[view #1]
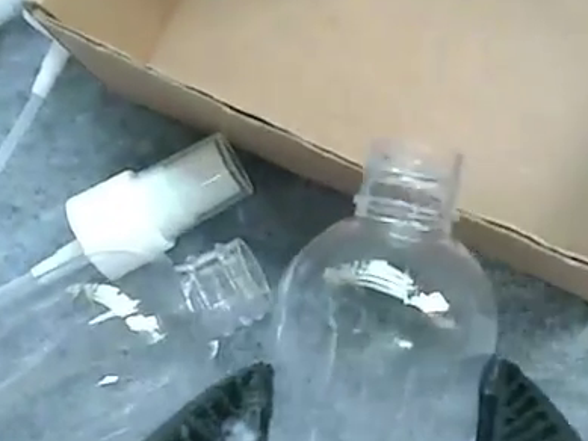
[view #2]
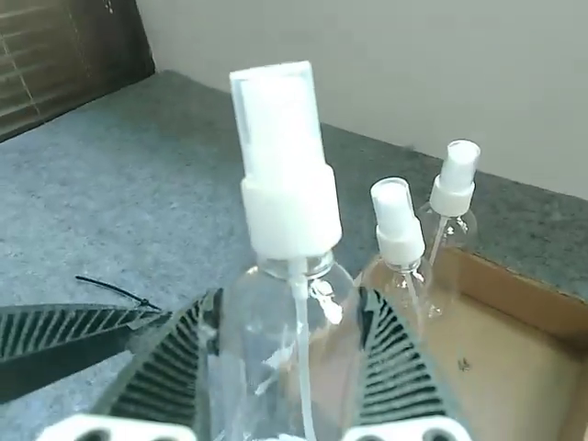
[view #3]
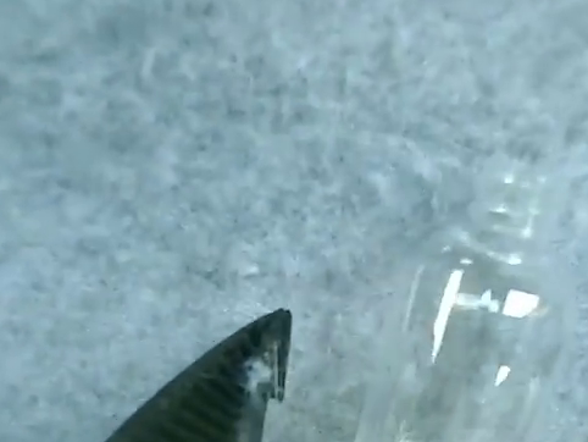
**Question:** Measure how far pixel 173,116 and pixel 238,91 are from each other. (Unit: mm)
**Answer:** approximately 17mm

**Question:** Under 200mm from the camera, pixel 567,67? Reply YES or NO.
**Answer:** YES

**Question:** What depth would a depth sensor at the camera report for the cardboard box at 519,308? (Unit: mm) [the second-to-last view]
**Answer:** approximately 296mm

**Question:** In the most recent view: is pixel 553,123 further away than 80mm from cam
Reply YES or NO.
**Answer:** YES

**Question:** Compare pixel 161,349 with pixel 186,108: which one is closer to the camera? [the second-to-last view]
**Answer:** pixel 161,349

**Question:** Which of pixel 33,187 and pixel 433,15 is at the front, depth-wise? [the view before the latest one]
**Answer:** pixel 433,15

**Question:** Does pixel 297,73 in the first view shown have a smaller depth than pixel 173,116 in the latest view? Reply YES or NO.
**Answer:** NO

